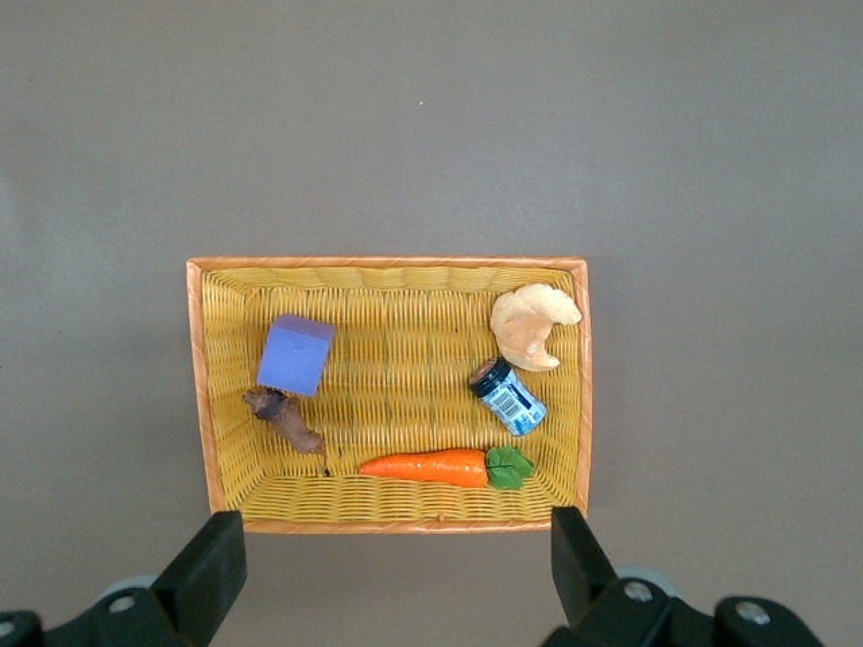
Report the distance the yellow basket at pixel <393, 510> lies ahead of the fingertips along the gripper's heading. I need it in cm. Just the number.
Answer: 37.4
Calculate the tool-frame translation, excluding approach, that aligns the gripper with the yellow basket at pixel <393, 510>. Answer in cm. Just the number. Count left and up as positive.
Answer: (3.0, -18.2)
